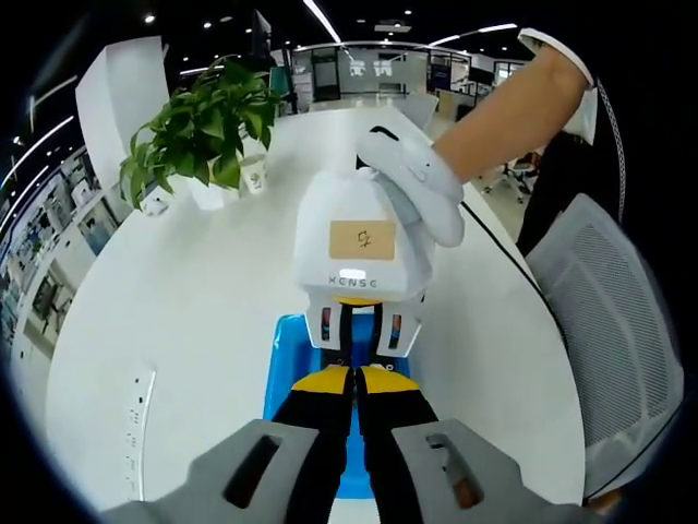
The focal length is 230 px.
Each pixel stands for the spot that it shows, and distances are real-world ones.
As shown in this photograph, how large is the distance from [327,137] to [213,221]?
1.916 feet

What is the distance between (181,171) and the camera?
0.967 feet

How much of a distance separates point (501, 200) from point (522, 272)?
2036 mm

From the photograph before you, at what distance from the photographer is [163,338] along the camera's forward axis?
0.24 m

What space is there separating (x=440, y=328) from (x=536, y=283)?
193 millimetres

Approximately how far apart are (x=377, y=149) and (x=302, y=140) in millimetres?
862

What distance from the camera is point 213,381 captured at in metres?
0.21

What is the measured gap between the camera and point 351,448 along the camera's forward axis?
165mm

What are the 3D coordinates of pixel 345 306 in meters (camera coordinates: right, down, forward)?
(-0.006, 0.031, 0.165)

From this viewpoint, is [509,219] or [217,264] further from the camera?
[509,219]

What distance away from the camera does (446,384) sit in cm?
20.5

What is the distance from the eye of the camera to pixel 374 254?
8.9 cm

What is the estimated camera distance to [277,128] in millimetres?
1045

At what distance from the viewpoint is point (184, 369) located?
8.54 inches

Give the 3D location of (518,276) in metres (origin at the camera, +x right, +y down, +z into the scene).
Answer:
(0.258, 0.020, 0.293)

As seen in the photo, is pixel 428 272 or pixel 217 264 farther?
pixel 217 264

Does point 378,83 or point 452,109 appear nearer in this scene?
point 452,109

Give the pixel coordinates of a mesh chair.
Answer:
[611,326]
